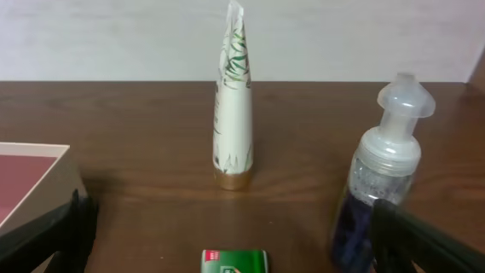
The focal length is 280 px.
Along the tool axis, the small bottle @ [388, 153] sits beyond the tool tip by ten centimetres.
